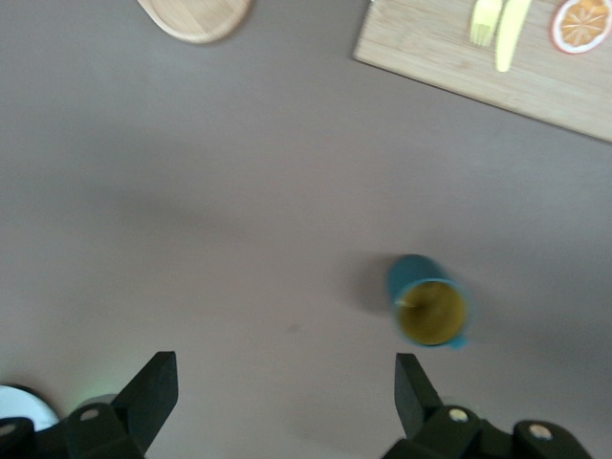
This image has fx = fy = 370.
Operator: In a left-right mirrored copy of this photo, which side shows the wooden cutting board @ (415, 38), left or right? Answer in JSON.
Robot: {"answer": "left"}
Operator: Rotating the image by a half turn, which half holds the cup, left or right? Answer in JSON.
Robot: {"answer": "left"}
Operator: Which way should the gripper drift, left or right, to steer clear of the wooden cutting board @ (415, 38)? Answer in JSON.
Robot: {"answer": "left"}
